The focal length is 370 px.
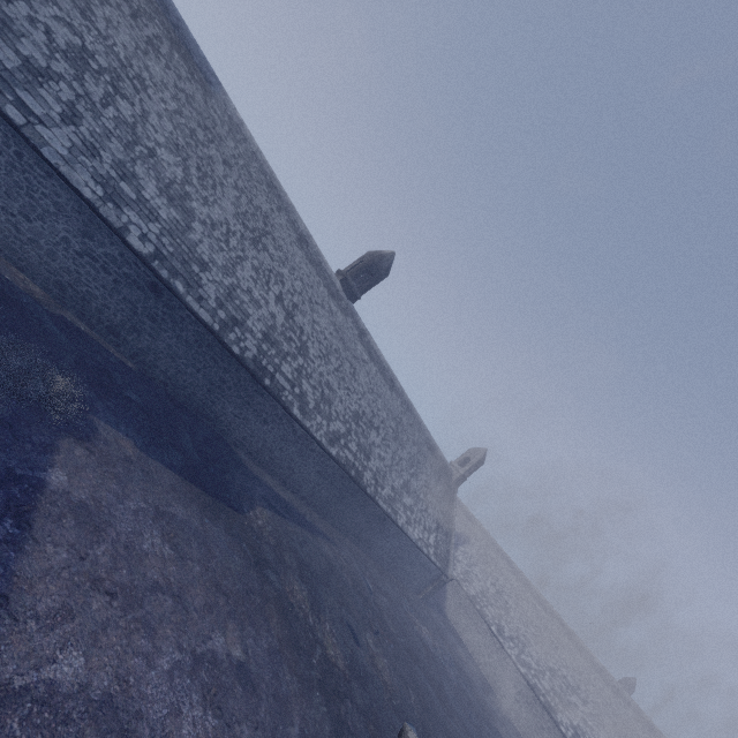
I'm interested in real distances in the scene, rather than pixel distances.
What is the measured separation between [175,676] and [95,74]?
15823 millimetres

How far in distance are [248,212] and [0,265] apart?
8.79m

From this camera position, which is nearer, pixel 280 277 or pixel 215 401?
pixel 215 401

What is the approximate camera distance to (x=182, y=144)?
44.6 feet

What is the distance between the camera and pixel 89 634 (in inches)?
222

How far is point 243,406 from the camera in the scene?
15836 millimetres

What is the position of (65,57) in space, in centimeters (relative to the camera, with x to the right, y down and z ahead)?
(-865, -888, 1050)

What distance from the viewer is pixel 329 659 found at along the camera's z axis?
11367mm

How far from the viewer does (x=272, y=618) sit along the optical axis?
10.2 meters

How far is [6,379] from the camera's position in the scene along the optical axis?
7027 mm

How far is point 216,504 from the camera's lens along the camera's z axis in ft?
38.2

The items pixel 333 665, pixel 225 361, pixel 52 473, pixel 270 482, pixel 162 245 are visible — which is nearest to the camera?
pixel 52 473

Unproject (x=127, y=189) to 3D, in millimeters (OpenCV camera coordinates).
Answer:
(-7575, -5622, 11570)

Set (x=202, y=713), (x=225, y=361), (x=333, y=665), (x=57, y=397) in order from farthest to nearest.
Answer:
(x=225, y=361), (x=333, y=665), (x=57, y=397), (x=202, y=713)

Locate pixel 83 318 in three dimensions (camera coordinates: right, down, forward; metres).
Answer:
(-9.21, -1.62, 11.91)

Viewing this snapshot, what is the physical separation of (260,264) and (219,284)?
8.90 feet

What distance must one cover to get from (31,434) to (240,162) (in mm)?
13851

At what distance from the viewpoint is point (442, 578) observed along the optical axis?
30.7 m

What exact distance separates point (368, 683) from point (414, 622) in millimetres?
12851

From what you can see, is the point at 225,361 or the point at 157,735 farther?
the point at 225,361

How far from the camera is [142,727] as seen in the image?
214 inches

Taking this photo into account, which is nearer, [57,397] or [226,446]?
[57,397]

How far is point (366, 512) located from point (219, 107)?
22.0 meters
